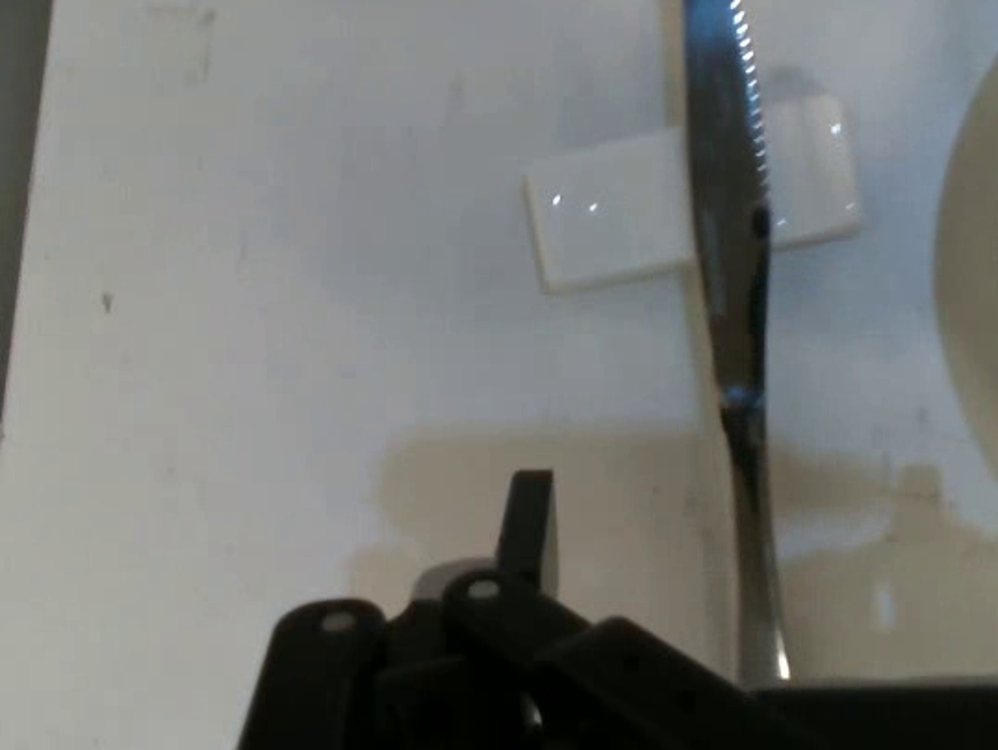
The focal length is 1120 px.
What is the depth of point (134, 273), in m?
0.294
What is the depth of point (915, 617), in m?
0.258
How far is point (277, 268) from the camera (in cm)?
28.7
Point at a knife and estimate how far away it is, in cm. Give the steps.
Location: (724, 117)
Edges: (701, 283), (766, 278)
Size in pixels = sqrt((766 - 701)^2 + (283 - 278)^2) = 65 px
Physical size ≈ 1.5 cm
Depth = focal length * physical size / size in pixels = 1120 * 1.5 / 65 = 25.8 cm
